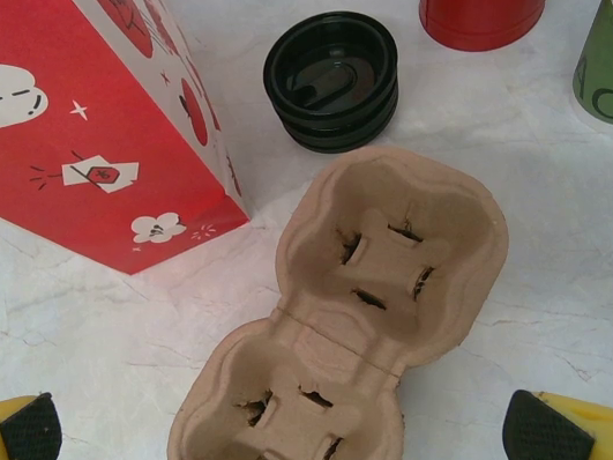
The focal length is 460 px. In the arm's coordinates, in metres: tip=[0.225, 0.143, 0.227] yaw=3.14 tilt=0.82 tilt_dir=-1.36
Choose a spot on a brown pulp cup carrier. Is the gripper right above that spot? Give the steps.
Brown pulp cup carrier: at (285, 435)
Where the gripper would land: (349, 410)
Error right in the image: about -0.037 m
Error up in the image: about -0.013 m
Image right, in the arm's axes = (cos(yaw), sin(yaw)) = (cos(3.14), sin(3.14)) = (-1.000, 0.002)
Image up, in the arm's axes = (-sin(yaw), cos(yaw)) = (-0.002, -1.000)
Move = error right * image right + error up * image up = -0.037 * (-1.000, 0.002) + (-0.013) * (-0.002, -1.000) = (0.037, 0.013) m
Target = tip + move = (0.225, 0.143) + (0.037, 0.013) = (0.262, 0.156) m
Distance to move = sqrt(0.037^2 + 0.013^2) = 0.039 m
Lined up (within 0.02 m)? 0.039 >= 0.02, so no
